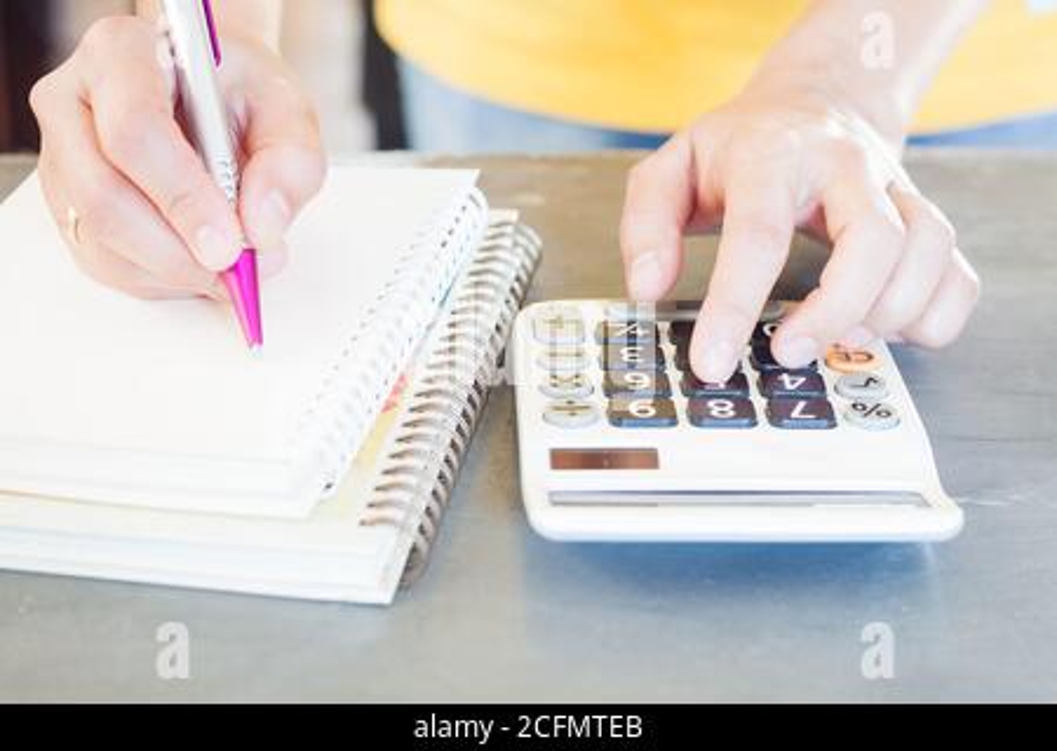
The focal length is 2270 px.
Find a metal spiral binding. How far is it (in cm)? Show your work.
Location: (452, 390)
Endpoints: (405, 583), (513, 221)
Apparent size = √((513 - 405)² + (583 - 221)²) = 378 px
Physical size ≈ 11.1 cm
Depth = focal length · physical size / apparent size = 2270 · 11.1 / 378 = 66.7 cm
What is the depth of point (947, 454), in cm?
66.2
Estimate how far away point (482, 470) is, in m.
0.655
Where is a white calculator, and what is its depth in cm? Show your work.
Location: (712, 437)
Endpoints: (520, 400), (938, 479)
Apparent size = √((938 - 520)² + (479 - 400)²) = 425 px
Physical size ≈ 11.9 cm
Depth = focal length · physical size / apparent size = 2270 · 11.9 / 425 = 63.6 cm
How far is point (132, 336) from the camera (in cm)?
65.4
